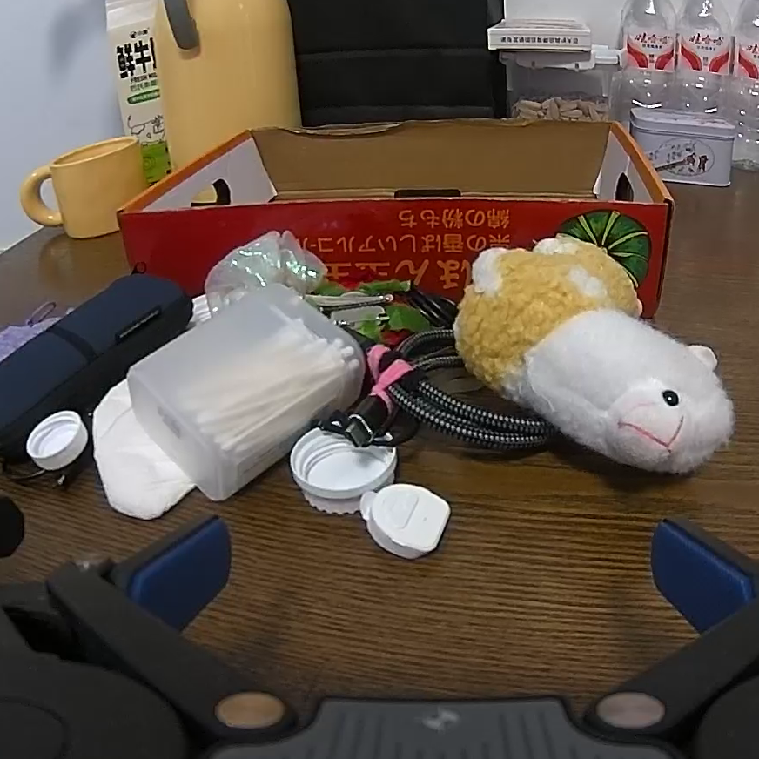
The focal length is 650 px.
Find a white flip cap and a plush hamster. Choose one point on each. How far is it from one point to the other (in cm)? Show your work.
White flip cap: at (406, 520), depth ≈ 22.1 cm
Plush hamster: at (551, 326), depth ≈ 23.8 cm
Gap in the image plane ≈ 8.6 cm
Depth gap = 23.8 - 22.1 = 1.7 cm
Total distance = √(gap in the image plane² + depth gap²) = √(8.6² + 1.7²) = 8.8 cm
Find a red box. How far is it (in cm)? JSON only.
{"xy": [410, 201], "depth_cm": 33.2}
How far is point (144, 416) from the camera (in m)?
0.25
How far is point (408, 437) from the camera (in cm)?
25.2
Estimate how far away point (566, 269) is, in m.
0.25
